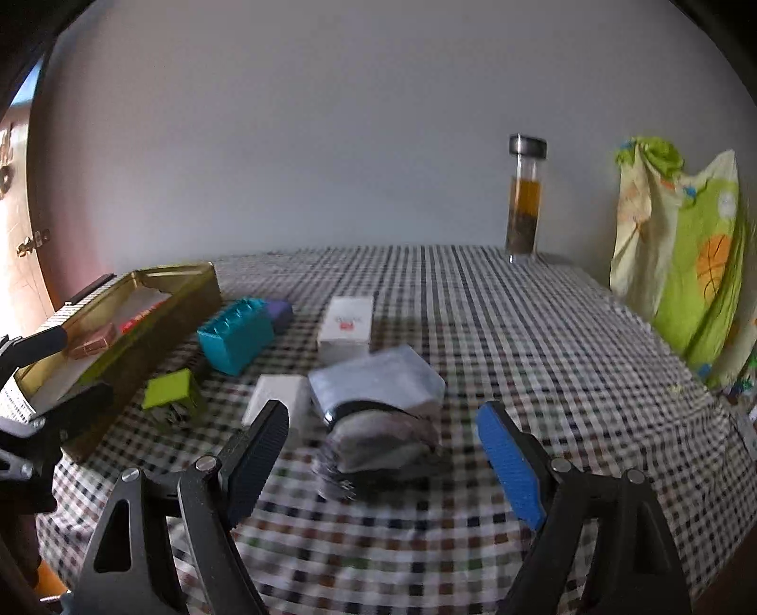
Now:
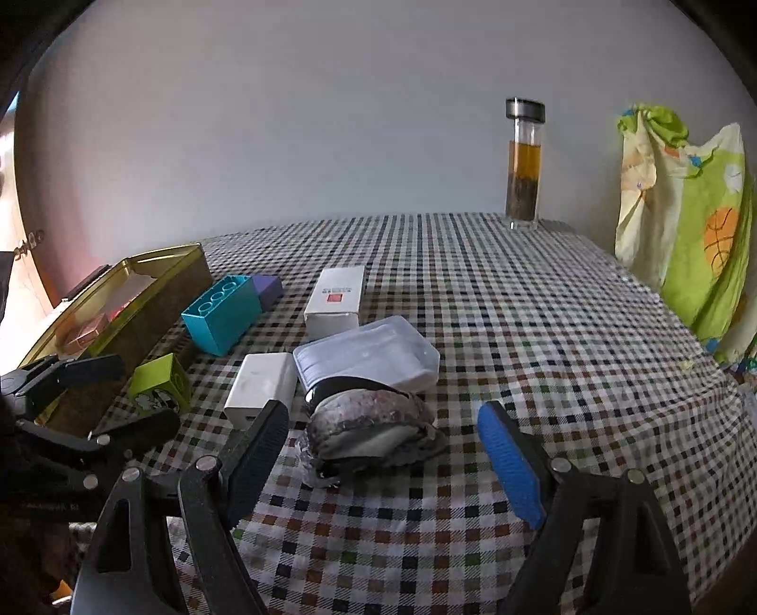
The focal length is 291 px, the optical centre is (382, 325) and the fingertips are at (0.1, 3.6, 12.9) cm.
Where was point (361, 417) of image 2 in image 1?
[379, 436]
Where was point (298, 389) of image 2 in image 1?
[312, 410]
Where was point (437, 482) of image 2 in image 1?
[442, 496]
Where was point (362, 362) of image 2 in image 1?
[373, 387]
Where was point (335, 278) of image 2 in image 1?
[346, 307]
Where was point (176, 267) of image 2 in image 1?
[190, 286]
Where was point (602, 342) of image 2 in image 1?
[593, 371]
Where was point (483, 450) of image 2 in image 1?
[483, 465]
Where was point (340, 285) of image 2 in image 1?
[351, 314]
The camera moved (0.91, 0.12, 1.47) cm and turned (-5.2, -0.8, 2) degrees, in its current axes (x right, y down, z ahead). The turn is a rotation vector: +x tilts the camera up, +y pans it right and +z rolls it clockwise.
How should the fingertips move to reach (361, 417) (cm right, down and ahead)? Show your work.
Match in image 1: (379, 436)
Lens distortion: small
Without the rotation = (379, 436) rotated by (5.2, 0.8, -2) degrees = (386, 407)
Disparity in x = 386 - 361 = 25 px
Pixels from centre = 386 - 382 = 4 px
Depth = (focal length * move right - pixels from centre * move ahead) / disparity = (291 * 0.91 - 4 * 1.47) / 25 = (264.81 - 5.88) / 25 = 258.93 / 25 = 10.4 cm
Right of the camera = (x - centre x) * depth / focal length = (361 - 382) * 10.4 / 291 = -0.8 cm
Down from the camera = (y - centre y) * depth / focal length = (417 - 325) * 10.4 / 291 = 3.3 cm
From the fingertips = (right, down, depth) - fingertips = (-0.8, 3.3, 10.4) - (0.1, 3.6, 12.9) = (-0.9, -0.3, -2.5) cm
Between the fingers? yes
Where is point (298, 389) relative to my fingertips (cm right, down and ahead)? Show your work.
Match in image 1: (312, 410)
Lens distortion: small
Without the rotation = (312, 410) rotated by (5.2, 0.8, -2) degrees = (320, 384)
Disparity in x = 320 - 298 = 22 px
Pixels from centre = 320 - 382 = -62 px
Depth = (focal length * move right - pixels from centre * move ahead) / disparity = (291 * 0.91 - (-62) * 1.47) / 22 = (264.81 - (-91.14)) / 22 = 355.95 / 22 = 16.2 cm
Right of the camera ≈ -4.9 cm
Down from the camera ≈ 3.8 cm
From the fingertips = (right, down, depth) - fingertips = (-4.9, 3.8, 16.2) - (0.1, 3.6, 12.9) = (-5.0, 0.2, 3.3) cm
Between the fingers? no
